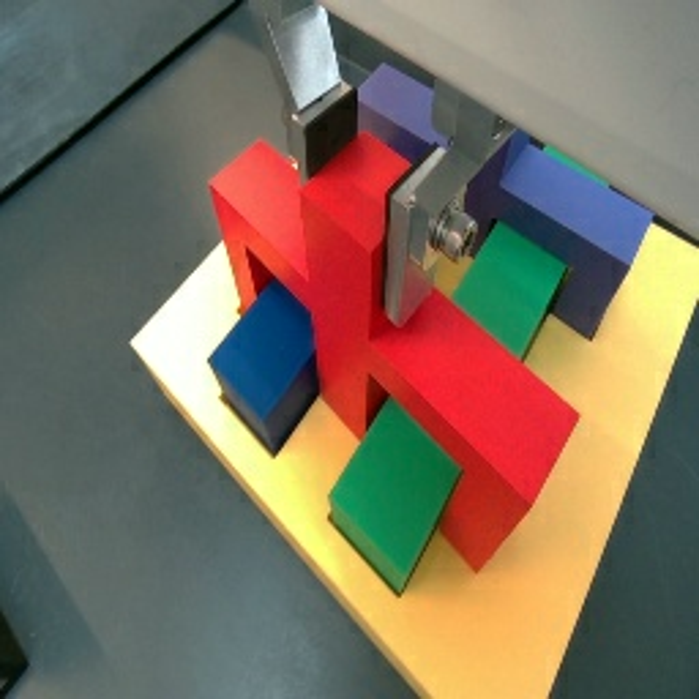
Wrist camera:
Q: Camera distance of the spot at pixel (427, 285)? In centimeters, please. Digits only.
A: 14.3
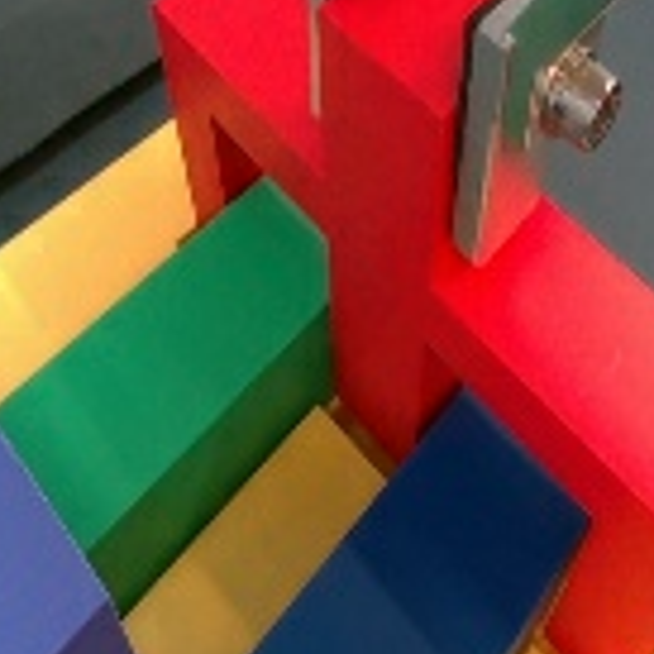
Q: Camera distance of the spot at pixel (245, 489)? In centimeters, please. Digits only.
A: 19.5
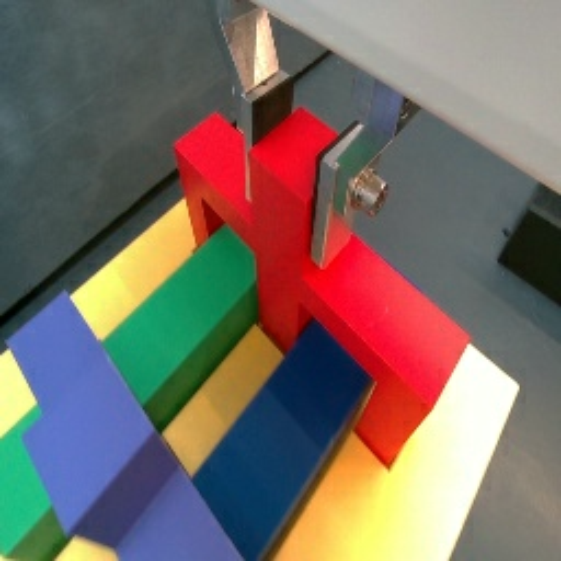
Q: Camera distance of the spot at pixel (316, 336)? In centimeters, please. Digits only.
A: 16.9
